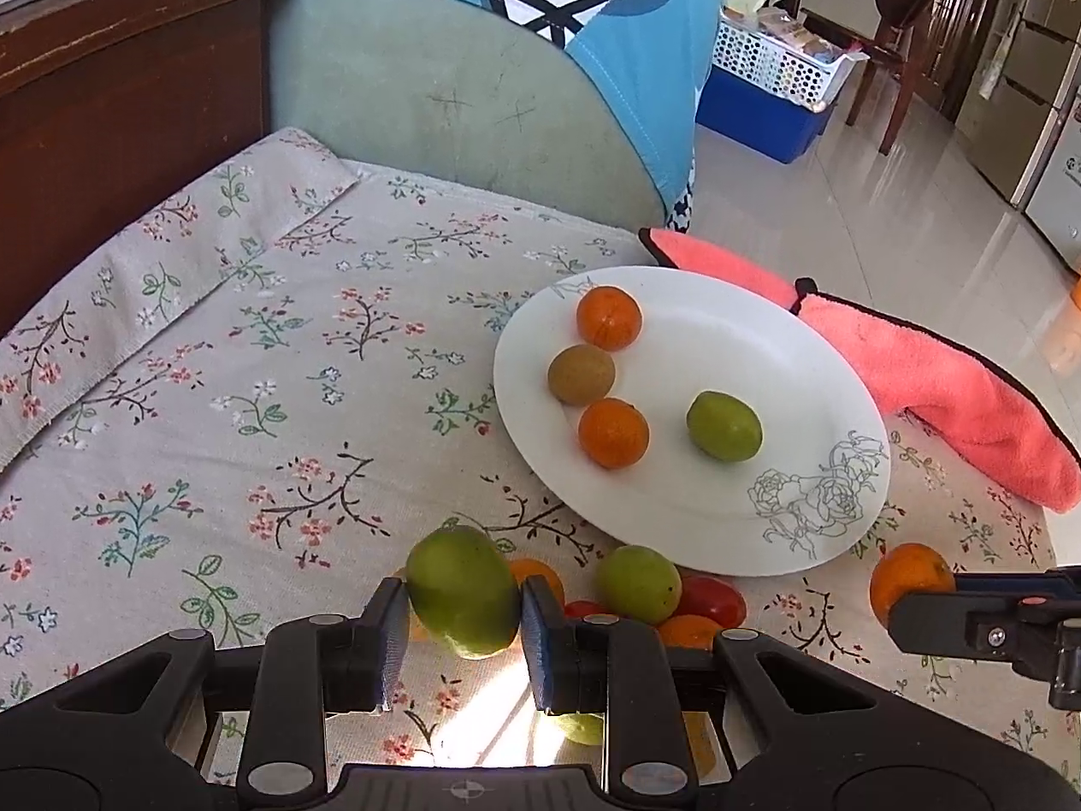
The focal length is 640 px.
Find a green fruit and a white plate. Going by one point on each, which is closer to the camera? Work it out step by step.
Green fruit: at (461, 587), depth ≈ 14.6 cm
White plate: at (789, 510), depth ≈ 25.7 cm
Compare the depths: 14.6 < 25.7
Closer to the camera: green fruit
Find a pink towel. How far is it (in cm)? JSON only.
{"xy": [979, 409], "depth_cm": 30.1}
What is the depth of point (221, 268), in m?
0.351
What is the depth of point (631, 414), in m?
0.261
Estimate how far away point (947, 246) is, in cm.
141.4
